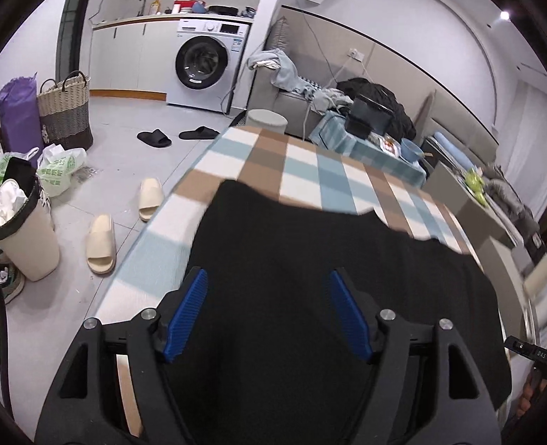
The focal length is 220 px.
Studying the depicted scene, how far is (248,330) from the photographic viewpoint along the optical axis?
162 mm

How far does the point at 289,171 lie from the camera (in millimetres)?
402

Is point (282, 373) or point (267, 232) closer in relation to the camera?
point (282, 373)

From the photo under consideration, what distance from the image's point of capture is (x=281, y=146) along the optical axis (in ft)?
1.582

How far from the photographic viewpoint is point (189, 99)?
196.6 centimetres

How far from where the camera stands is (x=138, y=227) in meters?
0.884

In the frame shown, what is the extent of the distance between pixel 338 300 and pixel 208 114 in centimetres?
235.1

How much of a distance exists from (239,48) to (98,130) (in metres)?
1.545

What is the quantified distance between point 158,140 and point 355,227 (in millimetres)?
1577

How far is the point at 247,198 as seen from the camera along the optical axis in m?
0.275

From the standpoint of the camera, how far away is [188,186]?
0.291 m

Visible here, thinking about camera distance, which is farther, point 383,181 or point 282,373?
point 383,181

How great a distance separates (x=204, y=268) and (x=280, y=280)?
0.238 ft

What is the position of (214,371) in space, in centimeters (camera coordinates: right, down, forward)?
(-4.2, 10.9, 12.8)

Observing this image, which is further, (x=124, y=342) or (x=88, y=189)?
(x=88, y=189)

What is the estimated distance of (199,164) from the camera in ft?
1.111

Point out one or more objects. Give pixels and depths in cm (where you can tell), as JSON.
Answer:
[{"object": "cluttered sofa", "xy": [299, 94], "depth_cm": 178.8}, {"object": "black garment", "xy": [309, 257], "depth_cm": 24.3}, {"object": "washing machine", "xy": [203, 62], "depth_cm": 174.1}, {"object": "woven basket", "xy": [64, 111]}, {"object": "bin", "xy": [27, 235]}]

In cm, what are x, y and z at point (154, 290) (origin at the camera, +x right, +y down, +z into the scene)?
(-10.9, 6.3, 17.4)
